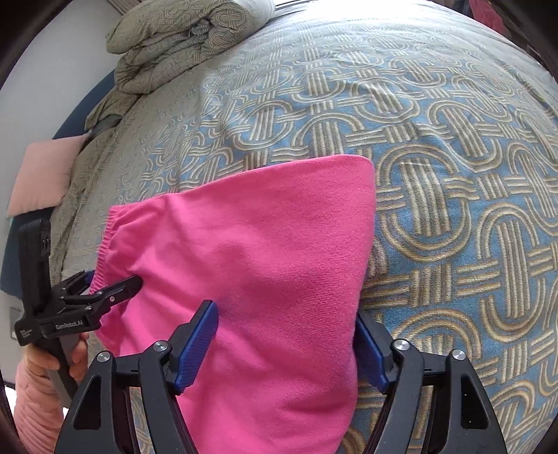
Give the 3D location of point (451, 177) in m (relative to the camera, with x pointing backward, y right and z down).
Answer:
(-0.107, 0.118, -0.046)

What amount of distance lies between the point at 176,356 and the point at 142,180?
32.1 centimetres

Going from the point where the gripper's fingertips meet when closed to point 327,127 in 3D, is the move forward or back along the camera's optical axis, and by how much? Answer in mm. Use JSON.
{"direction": "forward", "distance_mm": 35}

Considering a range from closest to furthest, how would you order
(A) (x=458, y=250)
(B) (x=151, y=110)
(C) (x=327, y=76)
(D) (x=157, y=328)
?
(A) (x=458, y=250), (D) (x=157, y=328), (C) (x=327, y=76), (B) (x=151, y=110)

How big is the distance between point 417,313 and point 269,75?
344 mm

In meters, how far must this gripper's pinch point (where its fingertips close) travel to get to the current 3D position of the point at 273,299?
0.028

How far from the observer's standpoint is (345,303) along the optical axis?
87mm

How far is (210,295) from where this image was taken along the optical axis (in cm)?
12.3

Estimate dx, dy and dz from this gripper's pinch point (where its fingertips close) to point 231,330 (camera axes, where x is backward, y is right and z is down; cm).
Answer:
(1.8, -2.9, 1.2)

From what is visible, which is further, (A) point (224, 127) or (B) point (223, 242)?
(A) point (224, 127)

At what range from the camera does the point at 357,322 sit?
9.1cm

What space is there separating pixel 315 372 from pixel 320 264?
5.0cm

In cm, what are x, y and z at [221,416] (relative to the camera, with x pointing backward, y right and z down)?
(-9.5, -3.5, 10.4)

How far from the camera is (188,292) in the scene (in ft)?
0.432

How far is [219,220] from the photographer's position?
13.7 centimetres

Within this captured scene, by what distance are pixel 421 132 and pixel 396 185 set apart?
6.1 cm

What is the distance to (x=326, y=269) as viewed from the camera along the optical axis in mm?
95

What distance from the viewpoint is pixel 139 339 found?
0.135 metres

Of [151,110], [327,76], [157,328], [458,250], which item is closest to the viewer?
[458,250]

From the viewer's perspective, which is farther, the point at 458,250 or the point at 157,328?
the point at 157,328

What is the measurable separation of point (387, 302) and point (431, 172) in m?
0.094

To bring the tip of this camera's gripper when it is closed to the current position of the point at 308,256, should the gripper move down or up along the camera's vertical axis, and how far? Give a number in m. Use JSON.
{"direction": "up", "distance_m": 0.031}

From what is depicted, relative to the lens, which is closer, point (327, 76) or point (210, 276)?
point (210, 276)

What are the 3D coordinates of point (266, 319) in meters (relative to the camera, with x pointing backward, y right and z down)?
(-0.103, -0.007, 0.038)

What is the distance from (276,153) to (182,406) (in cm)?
21.2

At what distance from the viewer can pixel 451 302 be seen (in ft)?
0.289

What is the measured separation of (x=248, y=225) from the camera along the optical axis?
0.412 feet
